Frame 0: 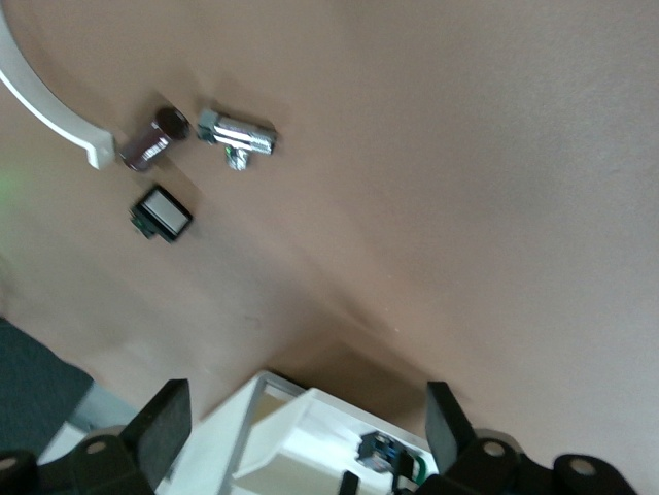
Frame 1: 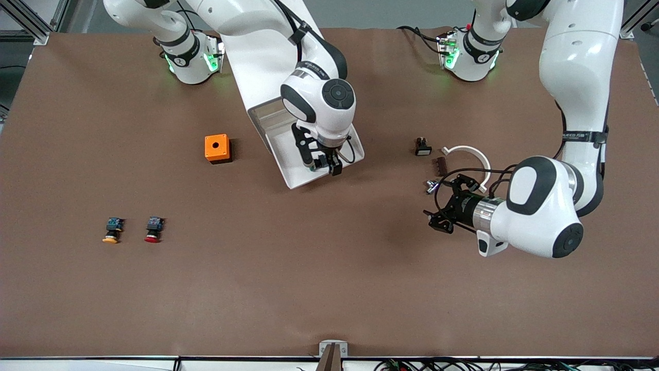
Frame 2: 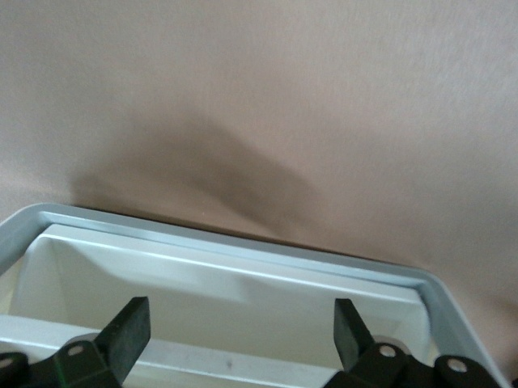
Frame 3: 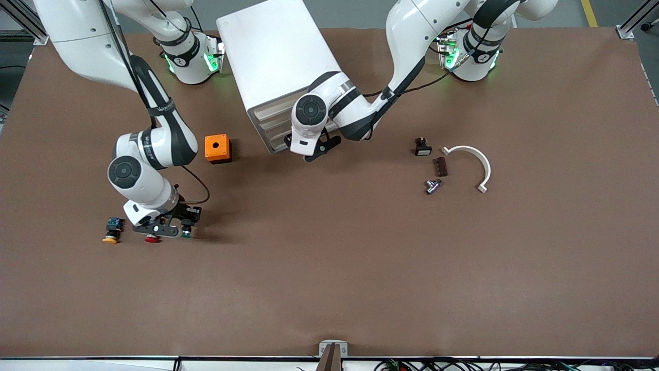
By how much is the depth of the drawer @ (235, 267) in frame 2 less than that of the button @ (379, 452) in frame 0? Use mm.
240
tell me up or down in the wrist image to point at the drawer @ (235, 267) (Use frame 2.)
up
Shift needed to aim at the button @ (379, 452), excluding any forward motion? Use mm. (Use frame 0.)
61 right, 181 down
